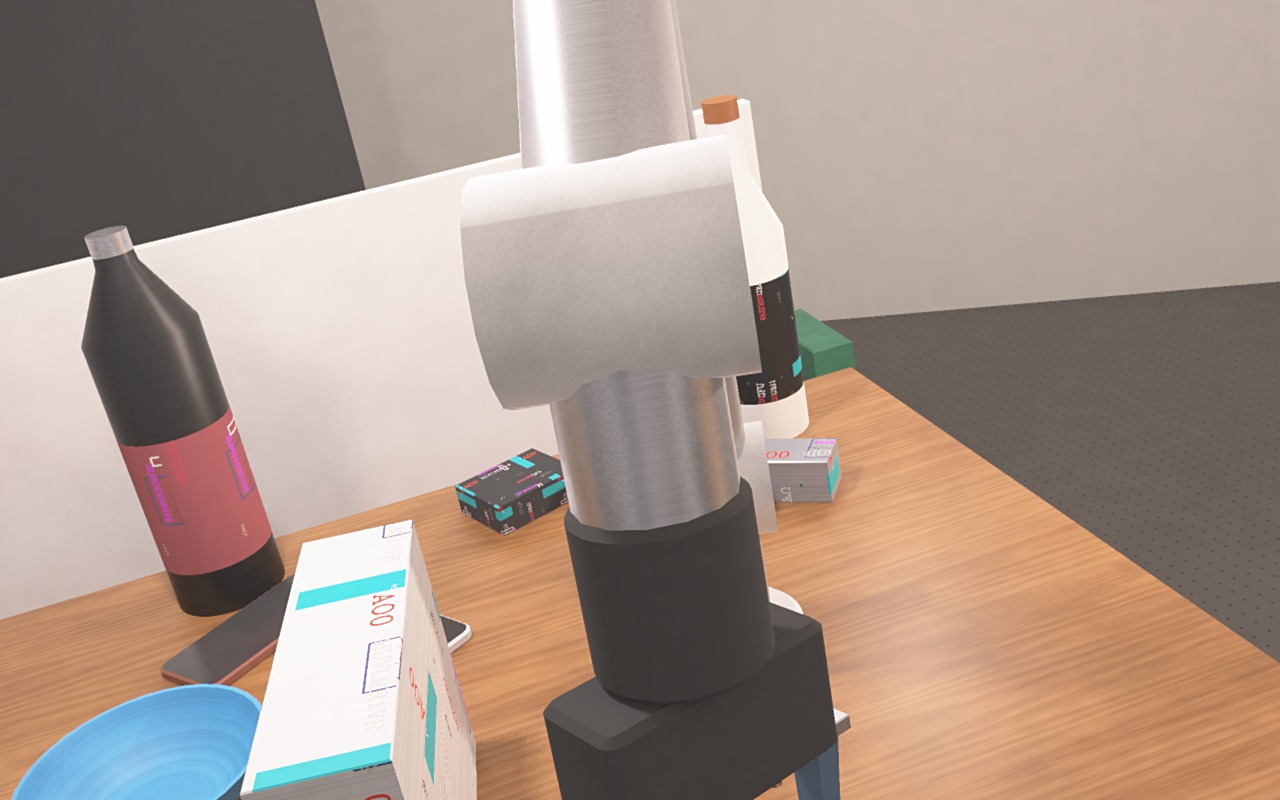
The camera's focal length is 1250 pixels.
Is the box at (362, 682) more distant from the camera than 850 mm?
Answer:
No
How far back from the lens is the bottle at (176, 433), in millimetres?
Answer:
~945 mm
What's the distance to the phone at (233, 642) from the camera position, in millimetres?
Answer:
~947 mm
